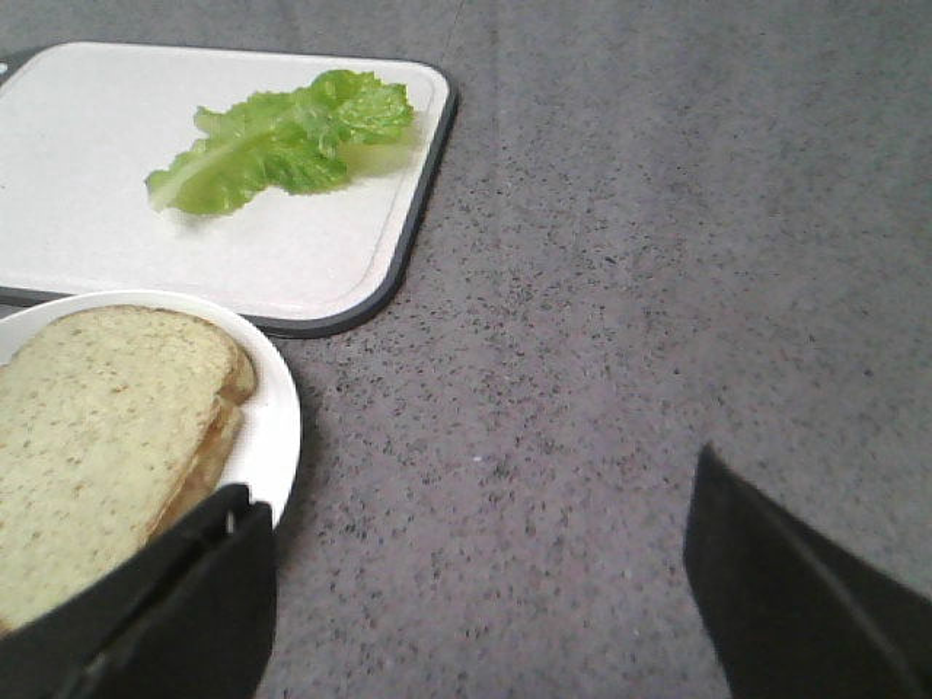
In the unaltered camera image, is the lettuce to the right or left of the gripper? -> Left.
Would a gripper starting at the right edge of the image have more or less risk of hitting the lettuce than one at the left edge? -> Less.
